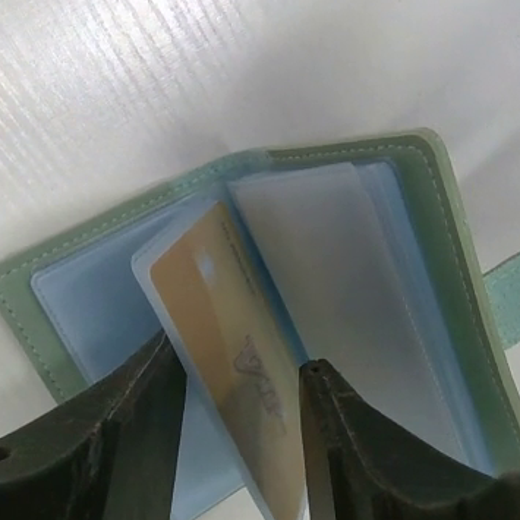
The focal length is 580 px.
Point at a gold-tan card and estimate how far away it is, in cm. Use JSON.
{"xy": [199, 281], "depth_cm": 14.7}
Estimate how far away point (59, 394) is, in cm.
16.9
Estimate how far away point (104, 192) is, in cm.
16.3
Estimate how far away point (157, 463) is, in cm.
11.0
